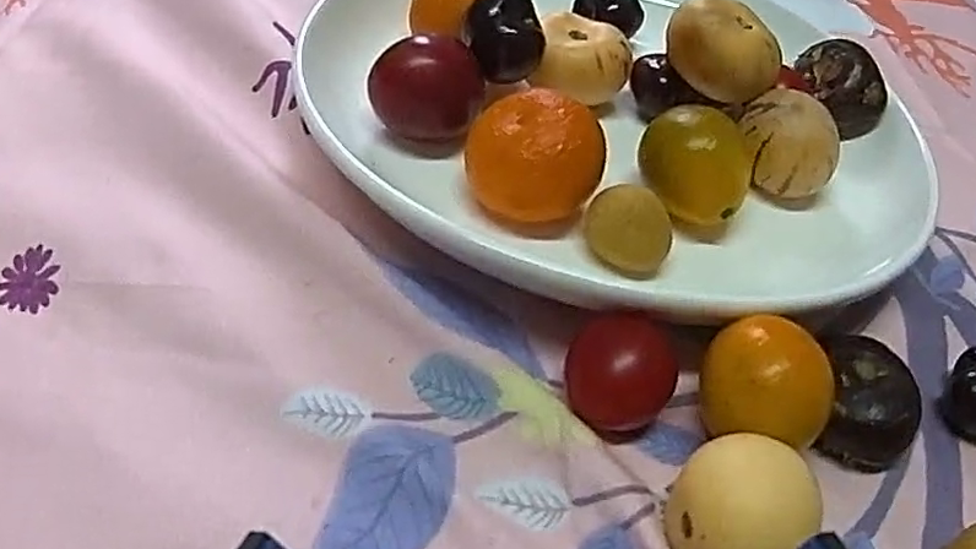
Before I do anything, I need to know how wide the tomato @ (623, 370) is.
A: 0.7 inches B: 1.2 inches
=> B: 1.2 inches
I want to know how far the pink cloth is from the camera.
A: 4.2 inches B: 7.8 inches
=> B: 7.8 inches
Not the pixel distance, the real one: how far is the tomato @ (623, 370) from the pink cloth @ (10, 304)?
A: 4.6 inches B: 7.5 inches C: 20.3 inches D: 12.3 inches
=> B: 7.5 inches
Tell me the distance between the camera and the white plate.
A: 3.3 inches B: 10.4 inches C: 18.5 inches D: 5.9 inches
=> B: 10.4 inches
